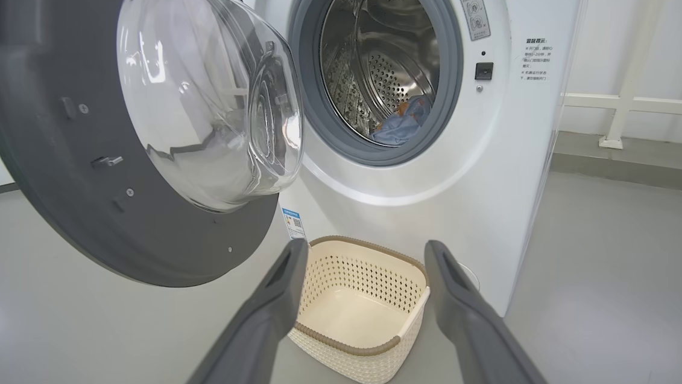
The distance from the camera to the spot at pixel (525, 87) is 13.1 inches.
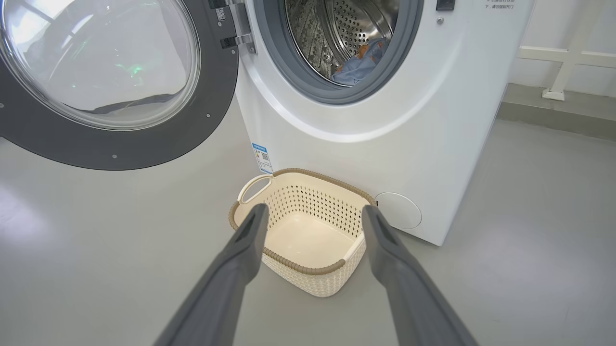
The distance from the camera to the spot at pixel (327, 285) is 15.2 inches.
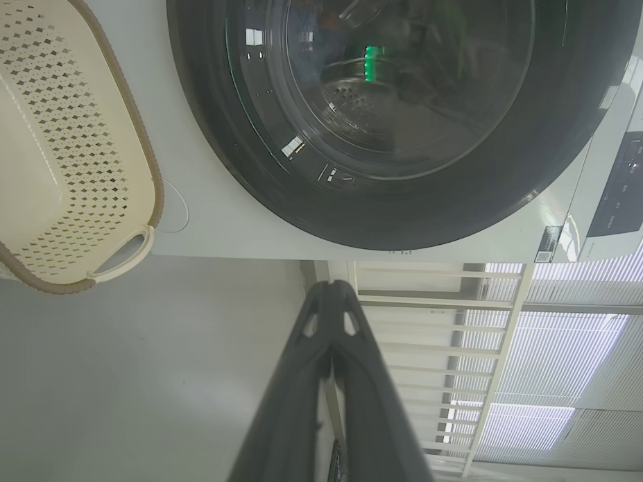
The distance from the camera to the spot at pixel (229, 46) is 13.6 inches.
